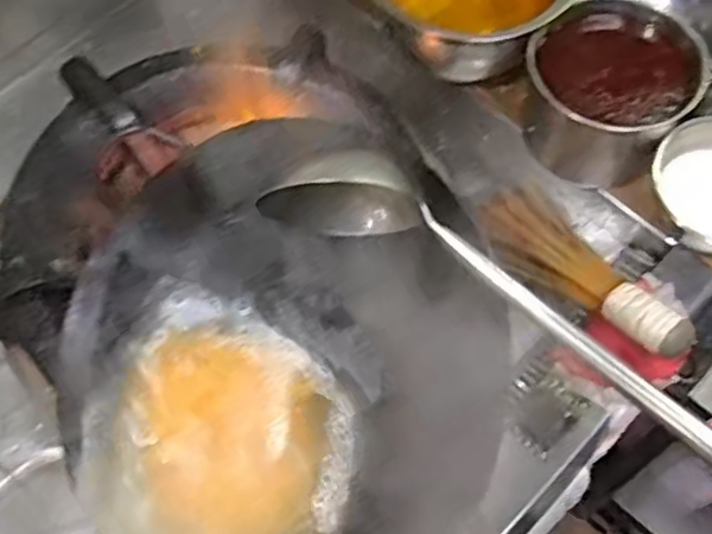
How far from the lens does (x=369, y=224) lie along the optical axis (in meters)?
0.628

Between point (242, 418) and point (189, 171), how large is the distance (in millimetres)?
235

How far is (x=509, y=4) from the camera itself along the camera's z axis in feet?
3.186

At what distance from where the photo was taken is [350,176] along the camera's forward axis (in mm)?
543

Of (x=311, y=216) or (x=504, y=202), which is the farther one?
(x=504, y=202)

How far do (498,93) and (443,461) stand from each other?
1.648ft

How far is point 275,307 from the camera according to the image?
745 mm

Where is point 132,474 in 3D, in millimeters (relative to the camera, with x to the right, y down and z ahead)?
(-203, 192, 676)

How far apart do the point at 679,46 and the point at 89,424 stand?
75.3 cm

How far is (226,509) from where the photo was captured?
0.646 m

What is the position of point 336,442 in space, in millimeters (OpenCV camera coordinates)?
(-17, 165, 677)

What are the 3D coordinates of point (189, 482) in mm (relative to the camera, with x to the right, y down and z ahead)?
(-150, 198, 668)

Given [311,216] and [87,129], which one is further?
[87,129]

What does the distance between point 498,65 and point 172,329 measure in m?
0.518

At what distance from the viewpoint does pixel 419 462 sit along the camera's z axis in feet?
2.291

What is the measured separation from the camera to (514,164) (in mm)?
960

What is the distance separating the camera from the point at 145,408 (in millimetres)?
714

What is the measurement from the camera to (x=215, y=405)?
0.711m

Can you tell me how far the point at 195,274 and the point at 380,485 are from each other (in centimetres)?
28.4

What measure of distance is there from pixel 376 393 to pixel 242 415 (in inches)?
5.08
